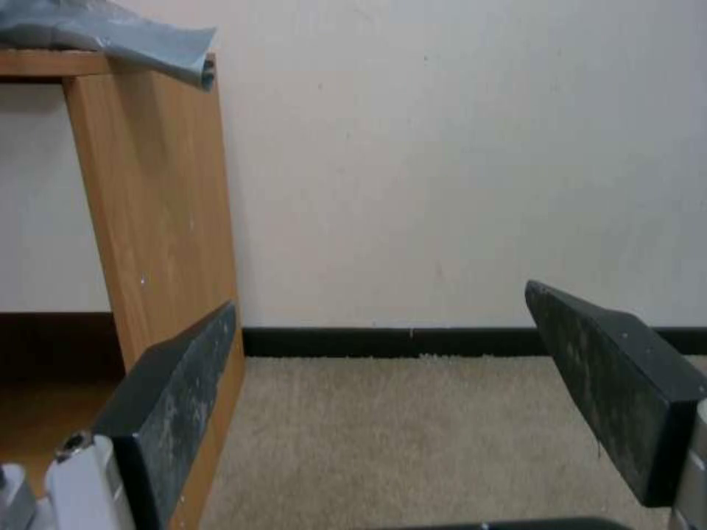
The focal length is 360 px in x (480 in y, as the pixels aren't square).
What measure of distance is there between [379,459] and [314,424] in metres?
0.127

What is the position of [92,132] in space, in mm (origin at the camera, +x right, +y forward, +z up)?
(-207, 285, 78)

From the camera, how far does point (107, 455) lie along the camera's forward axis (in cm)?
6.8

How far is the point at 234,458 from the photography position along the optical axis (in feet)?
1.924

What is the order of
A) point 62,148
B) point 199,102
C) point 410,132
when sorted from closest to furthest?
point 62,148 → point 199,102 → point 410,132

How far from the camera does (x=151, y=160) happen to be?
0.373 m

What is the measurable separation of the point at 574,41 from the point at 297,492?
28.24 inches

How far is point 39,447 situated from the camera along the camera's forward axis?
496mm

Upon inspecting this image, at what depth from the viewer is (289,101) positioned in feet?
2.047

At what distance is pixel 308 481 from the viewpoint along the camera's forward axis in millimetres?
563

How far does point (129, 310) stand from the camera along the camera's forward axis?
1.106ft

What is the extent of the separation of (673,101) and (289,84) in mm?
689

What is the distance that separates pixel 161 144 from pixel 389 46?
15.05 inches

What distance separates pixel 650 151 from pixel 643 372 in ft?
2.612

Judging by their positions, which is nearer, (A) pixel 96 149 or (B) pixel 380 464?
(A) pixel 96 149

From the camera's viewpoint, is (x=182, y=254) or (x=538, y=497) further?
(x=538, y=497)

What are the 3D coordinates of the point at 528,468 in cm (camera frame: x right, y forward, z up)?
(29.4, 59.9, -25.8)

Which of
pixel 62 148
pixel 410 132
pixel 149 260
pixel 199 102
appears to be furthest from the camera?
pixel 410 132

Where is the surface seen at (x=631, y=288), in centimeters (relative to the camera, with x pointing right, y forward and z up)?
(60.7, 77.6, -4.0)

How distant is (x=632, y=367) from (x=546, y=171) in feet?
2.260

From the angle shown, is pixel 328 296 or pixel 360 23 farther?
pixel 328 296

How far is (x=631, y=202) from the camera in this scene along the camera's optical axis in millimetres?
709

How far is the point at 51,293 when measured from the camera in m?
0.333
